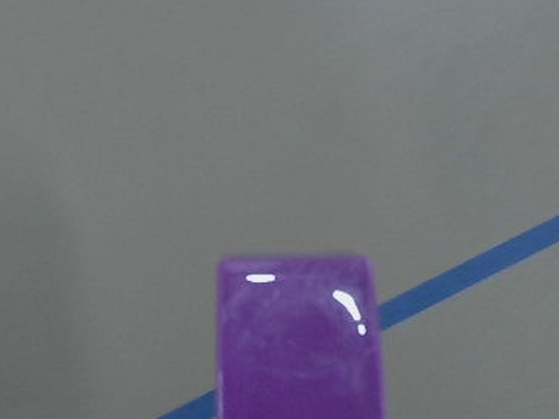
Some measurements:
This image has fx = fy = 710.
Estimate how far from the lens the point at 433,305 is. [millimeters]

298

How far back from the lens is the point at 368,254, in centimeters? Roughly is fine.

30

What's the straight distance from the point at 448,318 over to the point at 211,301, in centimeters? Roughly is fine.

10

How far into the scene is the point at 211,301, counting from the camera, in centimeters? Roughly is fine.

30

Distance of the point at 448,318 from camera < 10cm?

No

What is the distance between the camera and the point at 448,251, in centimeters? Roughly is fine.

30

